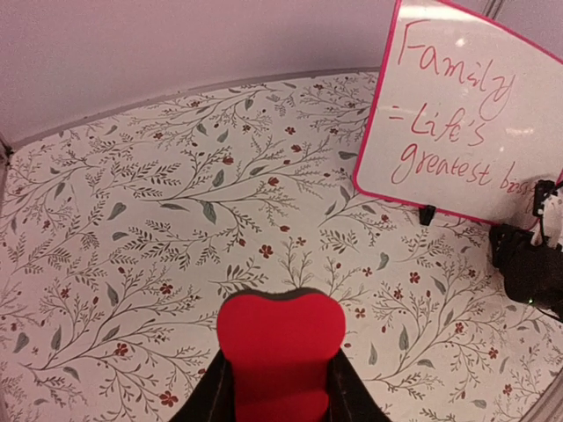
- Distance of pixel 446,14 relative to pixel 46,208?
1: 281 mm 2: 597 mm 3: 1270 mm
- 2
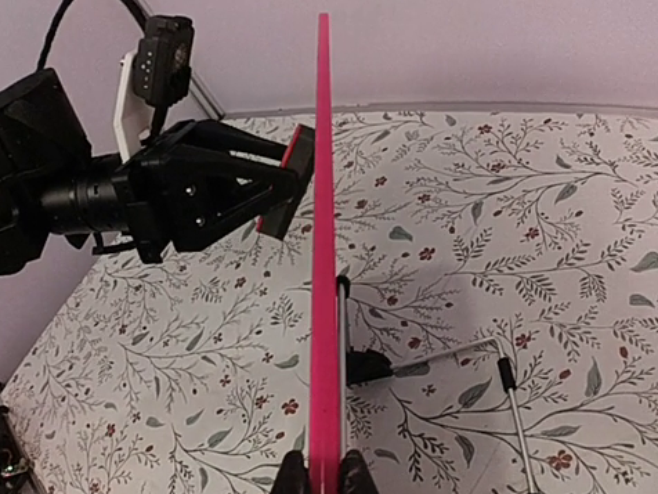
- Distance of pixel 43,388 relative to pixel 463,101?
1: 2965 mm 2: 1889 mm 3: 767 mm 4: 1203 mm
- 3
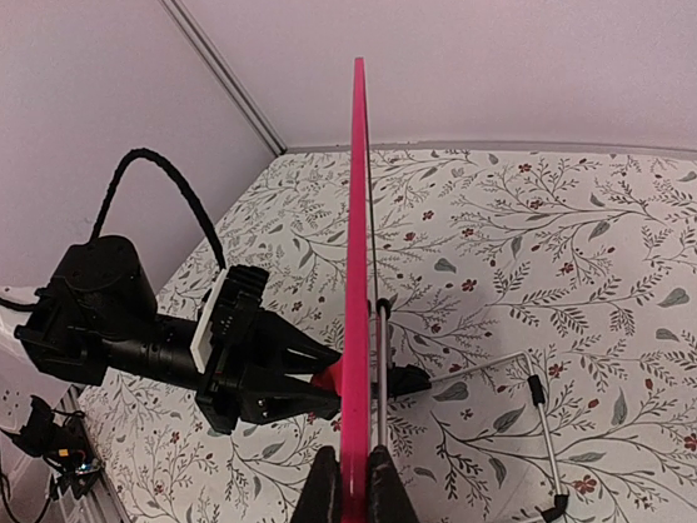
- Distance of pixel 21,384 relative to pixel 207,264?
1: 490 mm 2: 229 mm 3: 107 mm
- 1
